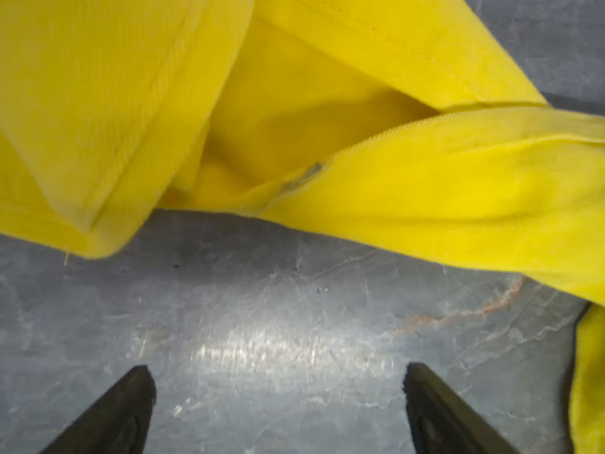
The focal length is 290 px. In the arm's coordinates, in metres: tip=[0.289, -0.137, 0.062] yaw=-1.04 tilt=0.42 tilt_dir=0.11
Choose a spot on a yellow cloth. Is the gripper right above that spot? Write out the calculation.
Yellow cloth: pixel (312, 98)
Going straight down, the gripper lands at: (253, 319)
Gap right in the picture ≈ 0.027 m
Gap up in the picture ≈ 0.099 m
Picture right, in the arm's axes = (cos(yaw), sin(yaw)) = (cos(-1.04), sin(-1.04)) = (0.506, -0.862)
Picture up, in the arm's axes = (-sin(yaw), cos(yaw)) = (0.862, 0.506)
Move = gap right · picture right + gap up · picture up = 0.027 · (0.506, -0.862) + 0.099 · (0.862, 0.506) = (0.099, 0.027) m
Target = tip + move = (0.289, -0.137) + (0.099, 0.027) = (0.388, -0.110) m
Distance to move = √(0.099² + 0.027²) = 0.103 m
Lined up (within 0.02 m)? 0.103 ≥ 0.02, so no
